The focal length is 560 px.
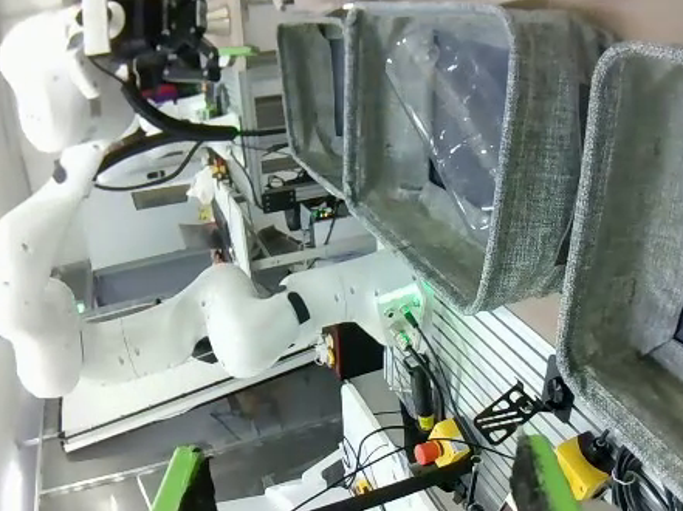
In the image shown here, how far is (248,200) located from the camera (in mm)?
2484

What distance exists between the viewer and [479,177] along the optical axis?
0.54 meters

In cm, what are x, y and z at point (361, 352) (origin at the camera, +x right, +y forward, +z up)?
(8.6, 238.4, -41.4)

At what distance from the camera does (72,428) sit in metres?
3.26

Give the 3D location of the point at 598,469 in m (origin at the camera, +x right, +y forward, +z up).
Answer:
(0.316, 0.601, -0.257)

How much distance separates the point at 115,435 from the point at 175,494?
3.96m

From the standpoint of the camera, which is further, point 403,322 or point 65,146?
point 403,322

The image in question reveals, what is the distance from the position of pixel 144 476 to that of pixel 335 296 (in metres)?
2.98

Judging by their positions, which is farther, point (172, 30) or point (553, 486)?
point (172, 30)

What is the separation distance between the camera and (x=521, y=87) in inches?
12.72

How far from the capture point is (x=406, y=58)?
0.57m

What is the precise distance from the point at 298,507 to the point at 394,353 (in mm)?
450

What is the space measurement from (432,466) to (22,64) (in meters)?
0.91

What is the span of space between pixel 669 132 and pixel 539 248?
12.3 centimetres

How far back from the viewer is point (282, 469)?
11.641 feet

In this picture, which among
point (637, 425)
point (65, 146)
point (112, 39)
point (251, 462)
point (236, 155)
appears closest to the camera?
point (637, 425)

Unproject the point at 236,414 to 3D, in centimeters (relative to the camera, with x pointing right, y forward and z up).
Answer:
(-77.3, 393.2, -114.9)

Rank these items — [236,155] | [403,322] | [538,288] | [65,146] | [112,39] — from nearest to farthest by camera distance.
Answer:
[538,288] → [112,39] → [65,146] → [403,322] → [236,155]

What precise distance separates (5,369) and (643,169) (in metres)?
3.76

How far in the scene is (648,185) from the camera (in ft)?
1.04

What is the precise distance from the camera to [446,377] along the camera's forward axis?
3.225 ft

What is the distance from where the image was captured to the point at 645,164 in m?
0.31

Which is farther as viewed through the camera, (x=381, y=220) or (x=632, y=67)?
(x=381, y=220)
